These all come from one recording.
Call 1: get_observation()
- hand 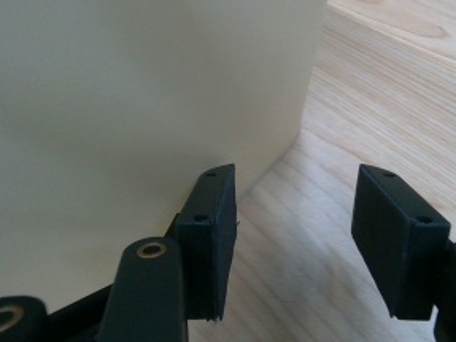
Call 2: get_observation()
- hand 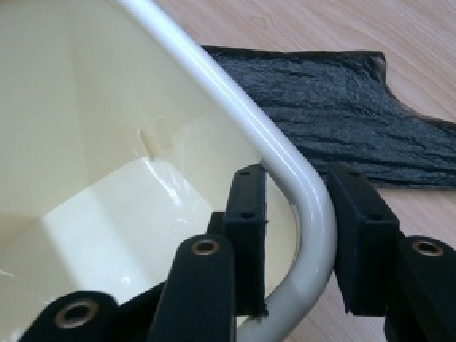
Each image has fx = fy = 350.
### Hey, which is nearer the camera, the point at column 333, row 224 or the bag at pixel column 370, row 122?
I'd say the point at column 333, row 224.

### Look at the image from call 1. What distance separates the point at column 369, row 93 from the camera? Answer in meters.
0.158 metres or so.

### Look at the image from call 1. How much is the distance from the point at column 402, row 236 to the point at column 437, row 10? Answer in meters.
Straight line: 0.177 metres.

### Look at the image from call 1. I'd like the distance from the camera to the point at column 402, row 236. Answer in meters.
About 0.068 metres from the camera.

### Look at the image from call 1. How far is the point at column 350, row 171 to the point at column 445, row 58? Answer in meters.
That's roughly 0.088 metres.

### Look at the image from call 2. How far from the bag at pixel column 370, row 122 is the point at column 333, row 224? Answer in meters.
Best guess: 0.193 metres.

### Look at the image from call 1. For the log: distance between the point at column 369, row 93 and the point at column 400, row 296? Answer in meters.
It's about 0.112 metres.

